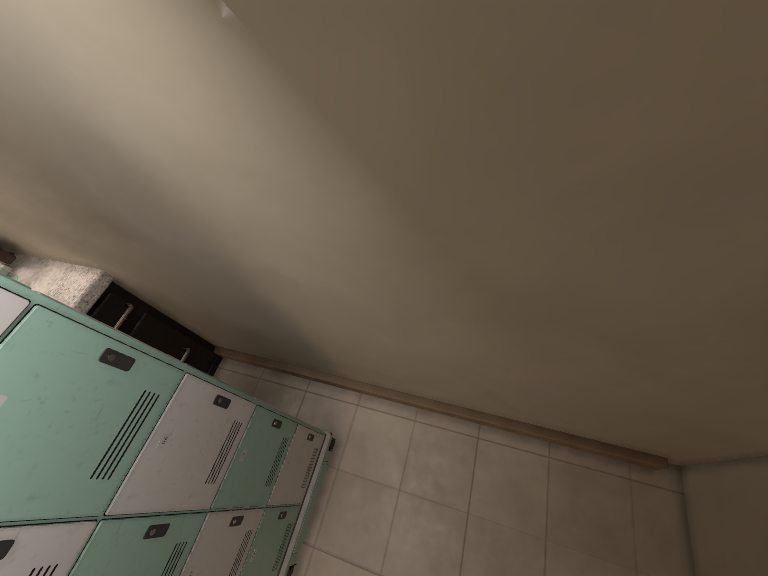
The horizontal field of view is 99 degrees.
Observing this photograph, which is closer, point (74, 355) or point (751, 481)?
point (74, 355)

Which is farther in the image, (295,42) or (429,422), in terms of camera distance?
(429,422)

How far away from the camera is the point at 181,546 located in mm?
748

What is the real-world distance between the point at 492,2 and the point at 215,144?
416mm

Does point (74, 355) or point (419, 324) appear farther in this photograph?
point (419, 324)

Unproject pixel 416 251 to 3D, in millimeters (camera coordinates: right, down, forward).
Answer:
(58, -66, 590)

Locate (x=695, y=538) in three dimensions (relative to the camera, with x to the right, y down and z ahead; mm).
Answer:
(1125, 905, 1187)

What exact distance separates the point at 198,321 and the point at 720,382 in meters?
1.773

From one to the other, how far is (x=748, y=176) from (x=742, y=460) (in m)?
1.241

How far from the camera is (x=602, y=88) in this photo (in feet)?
0.982

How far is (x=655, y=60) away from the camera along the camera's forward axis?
0.893 ft

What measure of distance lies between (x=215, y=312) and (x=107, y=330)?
31.79 inches

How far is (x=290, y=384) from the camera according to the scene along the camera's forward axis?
1807 millimetres

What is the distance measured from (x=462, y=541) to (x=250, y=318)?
48.32 inches

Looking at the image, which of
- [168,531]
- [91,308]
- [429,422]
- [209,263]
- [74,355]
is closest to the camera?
[74,355]

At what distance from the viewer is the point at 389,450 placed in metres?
1.547

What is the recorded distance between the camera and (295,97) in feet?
1.294

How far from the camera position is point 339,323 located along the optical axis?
102.0 cm

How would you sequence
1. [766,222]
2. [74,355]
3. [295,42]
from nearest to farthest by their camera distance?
[295,42] → [766,222] → [74,355]

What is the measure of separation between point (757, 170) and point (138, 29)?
0.674 metres

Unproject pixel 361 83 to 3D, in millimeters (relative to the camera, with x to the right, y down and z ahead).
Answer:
(-24, -223, 357)

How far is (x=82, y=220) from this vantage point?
893 mm

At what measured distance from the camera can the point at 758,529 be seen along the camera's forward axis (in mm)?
953
